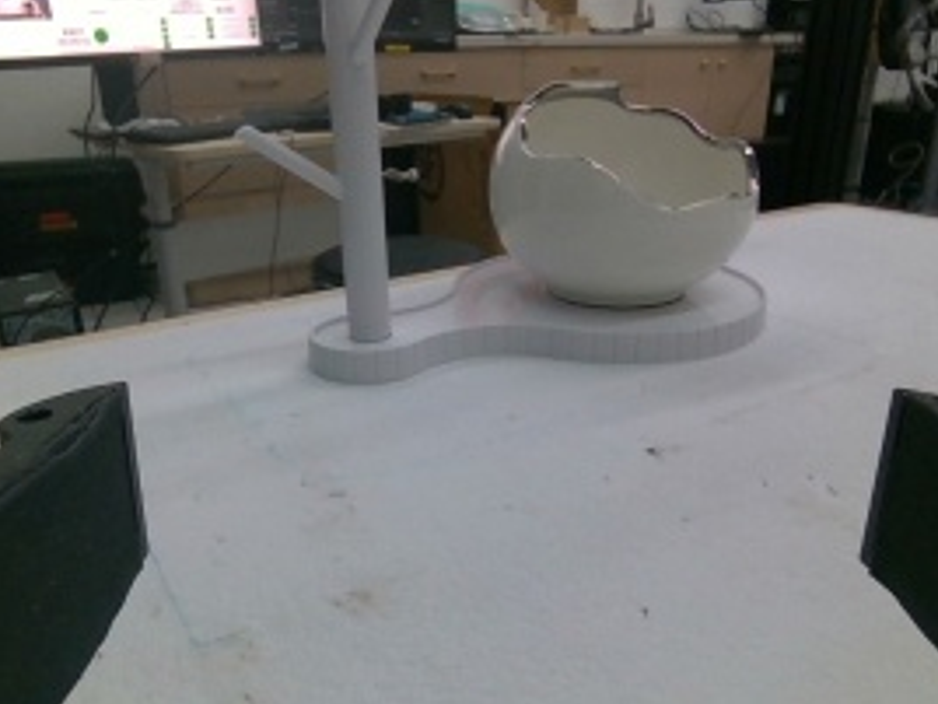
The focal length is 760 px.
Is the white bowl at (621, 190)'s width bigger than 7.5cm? yep
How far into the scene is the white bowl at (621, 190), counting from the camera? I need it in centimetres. 33.9cm
